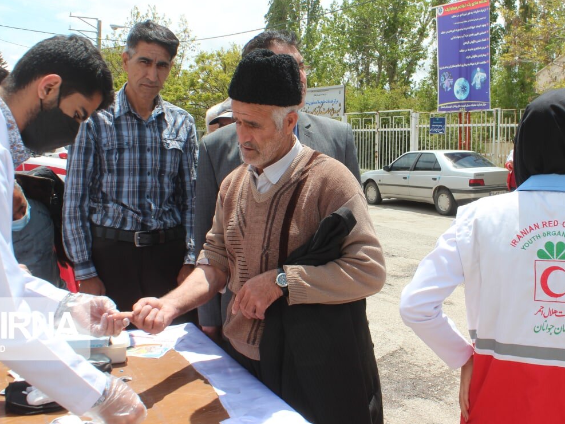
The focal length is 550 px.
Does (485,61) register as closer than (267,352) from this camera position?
No

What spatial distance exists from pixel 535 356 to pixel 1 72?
9.79 ft

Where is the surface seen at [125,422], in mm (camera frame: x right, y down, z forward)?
(-410, 551, 1465)

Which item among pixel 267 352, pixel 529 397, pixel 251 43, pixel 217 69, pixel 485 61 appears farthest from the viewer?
pixel 217 69

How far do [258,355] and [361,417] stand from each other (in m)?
0.38

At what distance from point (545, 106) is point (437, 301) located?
2.04 ft

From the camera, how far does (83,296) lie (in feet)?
5.87

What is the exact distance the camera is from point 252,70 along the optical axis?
68.0 inches

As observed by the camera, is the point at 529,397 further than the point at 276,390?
No

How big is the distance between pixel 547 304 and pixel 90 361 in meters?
1.45

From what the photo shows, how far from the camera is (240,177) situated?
78.8 inches

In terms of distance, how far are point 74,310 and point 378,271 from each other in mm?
961

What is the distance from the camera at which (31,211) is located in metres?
2.89

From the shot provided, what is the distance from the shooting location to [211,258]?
2.04 metres

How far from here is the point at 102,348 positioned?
1953mm

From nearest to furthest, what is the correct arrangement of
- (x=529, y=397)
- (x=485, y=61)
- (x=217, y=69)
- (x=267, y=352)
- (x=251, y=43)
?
1. (x=529, y=397)
2. (x=267, y=352)
3. (x=251, y=43)
4. (x=485, y=61)
5. (x=217, y=69)

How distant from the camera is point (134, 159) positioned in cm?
287

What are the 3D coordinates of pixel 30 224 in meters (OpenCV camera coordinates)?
(-1.28, 0.06, 2.85)

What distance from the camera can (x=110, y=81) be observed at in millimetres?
1834

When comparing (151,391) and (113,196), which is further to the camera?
(113,196)

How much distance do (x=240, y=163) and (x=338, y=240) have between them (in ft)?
2.92

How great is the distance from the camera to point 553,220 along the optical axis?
1457mm

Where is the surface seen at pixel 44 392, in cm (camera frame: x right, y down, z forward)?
(-57, 44, 136)
